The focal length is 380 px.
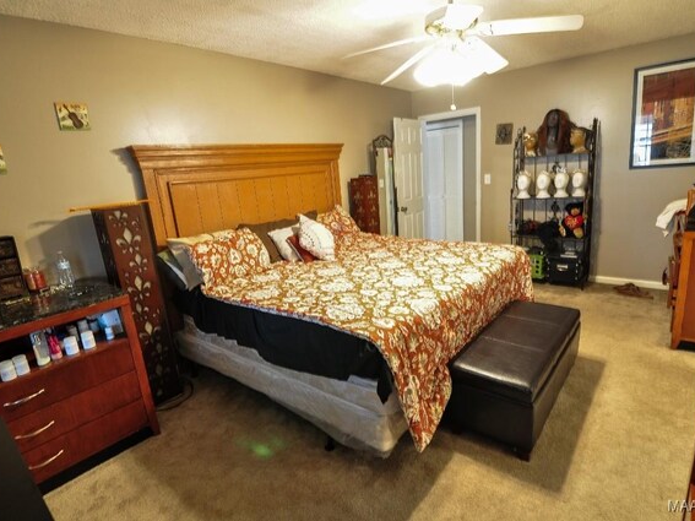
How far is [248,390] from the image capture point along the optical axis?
8.51 ft

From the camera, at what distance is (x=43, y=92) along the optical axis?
2276mm

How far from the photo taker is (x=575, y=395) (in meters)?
2.24

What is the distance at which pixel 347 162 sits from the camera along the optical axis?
4.25 m

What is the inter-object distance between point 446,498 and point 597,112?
3.92 meters

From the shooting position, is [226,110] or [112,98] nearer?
[112,98]

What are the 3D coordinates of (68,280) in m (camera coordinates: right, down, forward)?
(-1.67, 0.12, 2.33)

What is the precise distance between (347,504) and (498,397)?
827 millimetres

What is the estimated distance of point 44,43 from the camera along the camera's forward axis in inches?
88.8

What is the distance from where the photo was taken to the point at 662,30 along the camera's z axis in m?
3.13

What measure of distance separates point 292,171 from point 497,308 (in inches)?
86.4

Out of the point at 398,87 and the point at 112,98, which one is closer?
the point at 112,98

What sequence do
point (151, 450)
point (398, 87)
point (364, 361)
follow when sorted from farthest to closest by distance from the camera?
point (398, 87)
point (151, 450)
point (364, 361)

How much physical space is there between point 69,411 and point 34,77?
1.87 meters

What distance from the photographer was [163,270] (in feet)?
8.91

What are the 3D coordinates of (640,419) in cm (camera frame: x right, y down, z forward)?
(155, 84, 200)

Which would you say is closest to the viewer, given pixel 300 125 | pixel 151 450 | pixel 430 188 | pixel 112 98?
pixel 151 450

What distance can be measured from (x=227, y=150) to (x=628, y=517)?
3.20 m

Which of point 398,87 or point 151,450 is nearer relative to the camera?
point 151,450

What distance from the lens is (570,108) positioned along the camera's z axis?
3.94 m

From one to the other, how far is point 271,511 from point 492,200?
4090mm

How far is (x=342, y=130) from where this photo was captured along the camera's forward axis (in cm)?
414

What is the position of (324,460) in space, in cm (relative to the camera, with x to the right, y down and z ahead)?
(-11, 99, 191)
